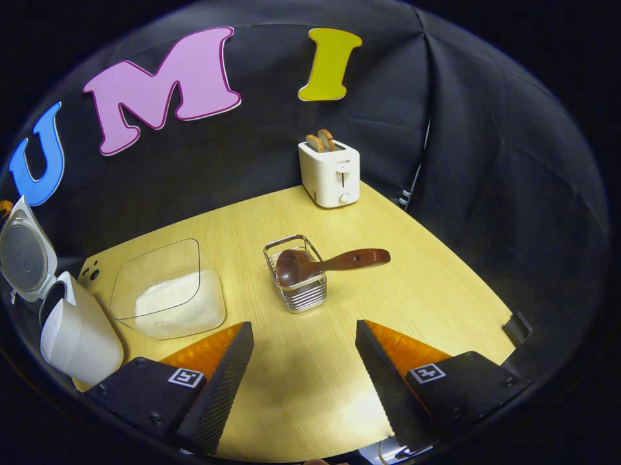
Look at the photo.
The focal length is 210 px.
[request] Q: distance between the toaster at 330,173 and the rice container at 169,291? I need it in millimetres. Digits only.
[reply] 470
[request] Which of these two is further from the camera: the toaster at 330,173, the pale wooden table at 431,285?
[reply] toaster
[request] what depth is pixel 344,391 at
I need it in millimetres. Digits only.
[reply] 214
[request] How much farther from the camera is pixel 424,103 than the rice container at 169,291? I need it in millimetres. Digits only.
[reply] 179
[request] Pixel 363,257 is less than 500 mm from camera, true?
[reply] yes
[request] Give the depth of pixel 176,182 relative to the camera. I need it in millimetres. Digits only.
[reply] 476
